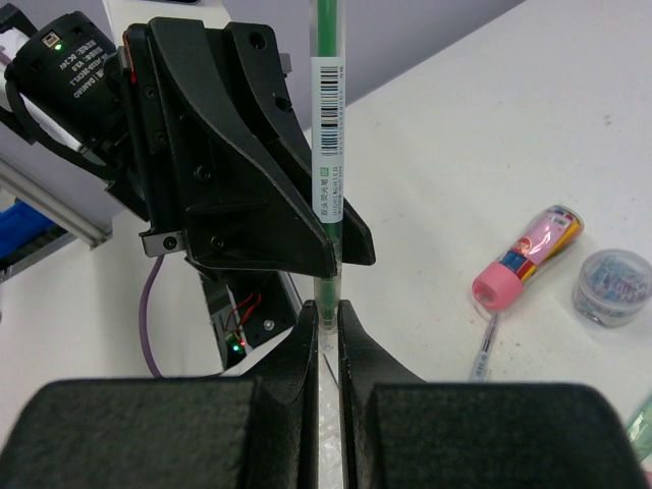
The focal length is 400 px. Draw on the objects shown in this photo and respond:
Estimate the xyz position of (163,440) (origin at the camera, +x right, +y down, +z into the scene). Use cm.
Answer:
(-1.3, 1.5, 3.1)

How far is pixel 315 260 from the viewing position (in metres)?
0.127

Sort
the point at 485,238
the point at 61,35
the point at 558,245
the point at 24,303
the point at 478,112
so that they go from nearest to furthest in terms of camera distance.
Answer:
the point at 61,35 → the point at 558,245 → the point at 485,238 → the point at 478,112 → the point at 24,303

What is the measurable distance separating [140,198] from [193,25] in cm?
15.5

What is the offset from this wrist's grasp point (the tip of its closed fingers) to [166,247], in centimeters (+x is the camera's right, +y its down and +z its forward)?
(-7.3, -2.0, 2.9)

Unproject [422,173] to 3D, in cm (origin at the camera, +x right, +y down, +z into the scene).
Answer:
(12.4, -10.9, 56.5)

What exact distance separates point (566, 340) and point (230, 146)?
0.389 m

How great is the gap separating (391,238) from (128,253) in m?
0.454

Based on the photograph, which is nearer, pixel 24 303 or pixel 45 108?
pixel 45 108

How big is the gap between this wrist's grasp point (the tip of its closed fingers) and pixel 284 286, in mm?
383

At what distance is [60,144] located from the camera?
23.2cm

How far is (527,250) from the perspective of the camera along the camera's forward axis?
0.415 meters

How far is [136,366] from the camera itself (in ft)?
1.811

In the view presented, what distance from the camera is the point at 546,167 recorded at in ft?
1.650

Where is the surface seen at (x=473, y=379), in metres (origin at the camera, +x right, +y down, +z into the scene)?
(0.140, 0.130, 0.403)

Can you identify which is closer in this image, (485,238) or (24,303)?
(485,238)

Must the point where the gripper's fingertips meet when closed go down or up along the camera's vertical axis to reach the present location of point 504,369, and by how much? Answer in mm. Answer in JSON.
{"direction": "down", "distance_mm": 101}

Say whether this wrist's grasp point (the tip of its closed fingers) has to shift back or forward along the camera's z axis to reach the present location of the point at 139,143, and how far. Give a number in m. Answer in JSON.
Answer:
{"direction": "forward", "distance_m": 0.021}

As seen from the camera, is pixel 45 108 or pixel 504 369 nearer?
pixel 45 108

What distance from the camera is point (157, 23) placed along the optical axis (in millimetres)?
150

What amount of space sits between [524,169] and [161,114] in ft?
1.553

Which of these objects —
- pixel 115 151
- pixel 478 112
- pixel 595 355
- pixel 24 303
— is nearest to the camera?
pixel 115 151

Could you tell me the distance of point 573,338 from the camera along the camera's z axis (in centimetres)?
39.3

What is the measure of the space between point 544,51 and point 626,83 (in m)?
0.134

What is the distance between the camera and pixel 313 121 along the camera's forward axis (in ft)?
0.362

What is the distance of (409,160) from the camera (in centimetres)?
58.7

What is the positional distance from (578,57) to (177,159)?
2.112 ft
